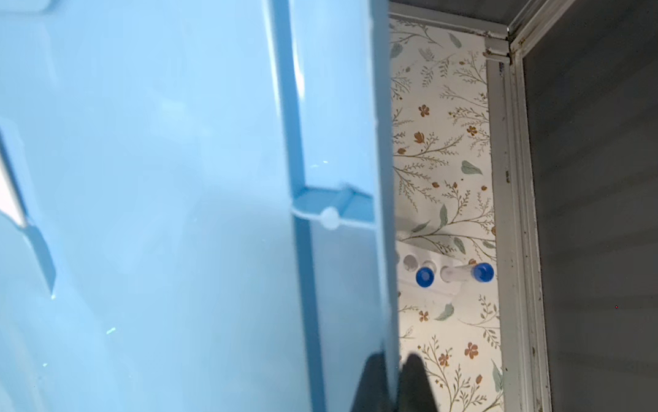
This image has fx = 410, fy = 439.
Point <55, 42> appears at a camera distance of 10.5 cm.
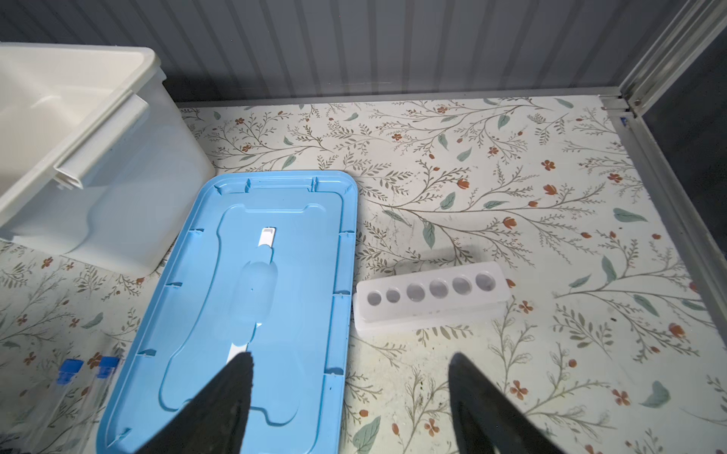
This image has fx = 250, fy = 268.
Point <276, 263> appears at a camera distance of 32.6 cm.
